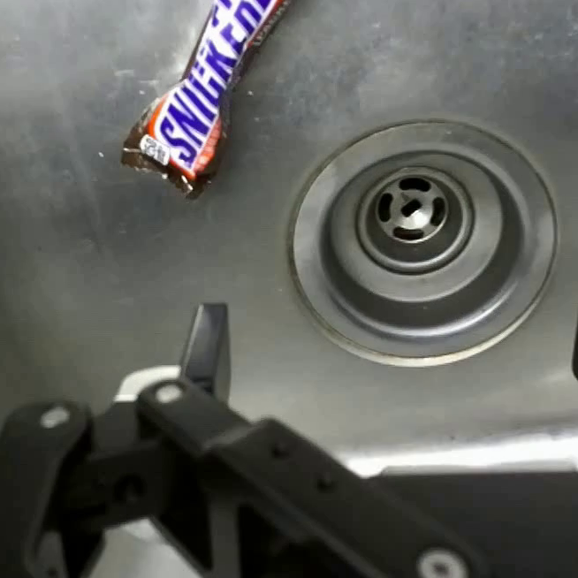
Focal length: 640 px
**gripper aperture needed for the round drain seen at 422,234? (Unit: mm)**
115 mm

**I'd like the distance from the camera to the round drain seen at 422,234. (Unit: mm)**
316 mm

